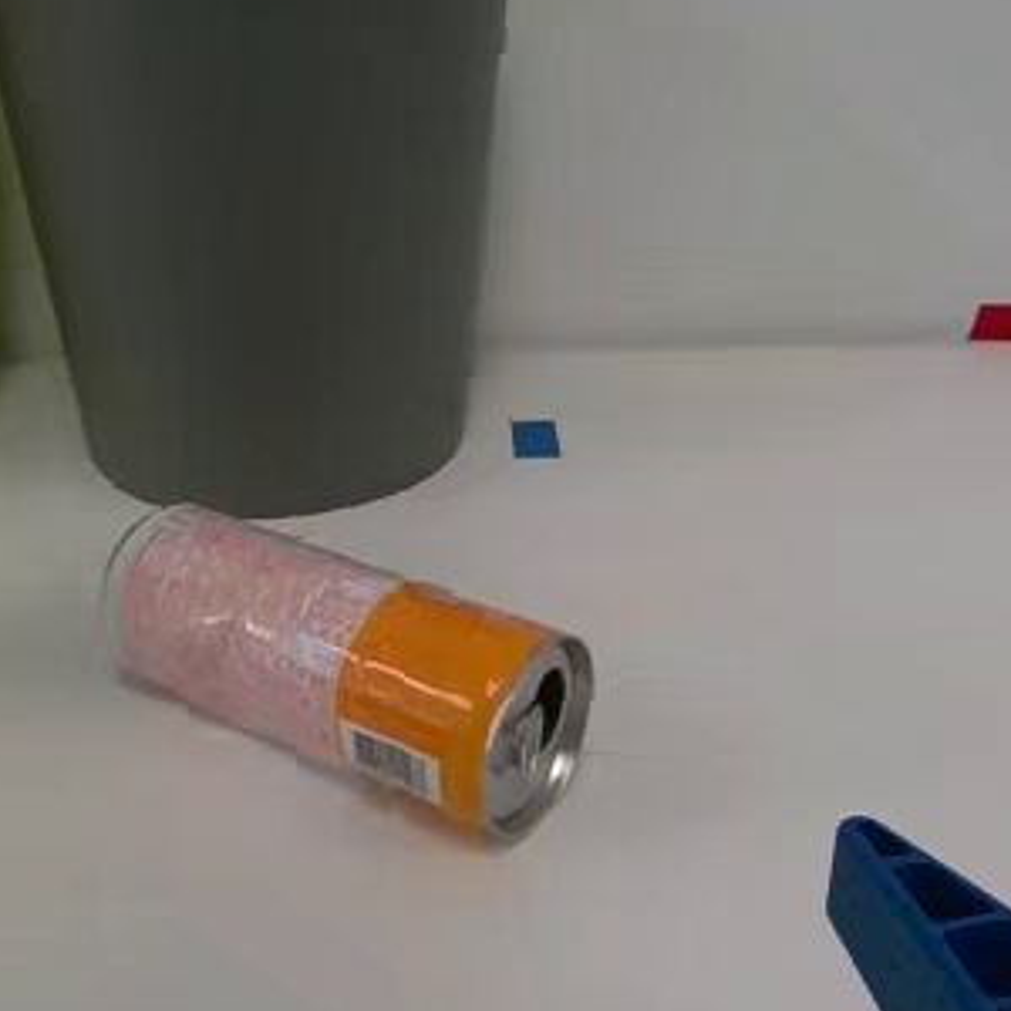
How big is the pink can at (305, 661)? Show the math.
Real size ≈ 13.4 cm
Edges: (112, 594), (577, 755)
Size in pixels = √((577 - 112)² + (755 - 594)²) = 492 px
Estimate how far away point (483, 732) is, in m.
0.30
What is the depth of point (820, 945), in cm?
29.6
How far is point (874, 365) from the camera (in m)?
0.61
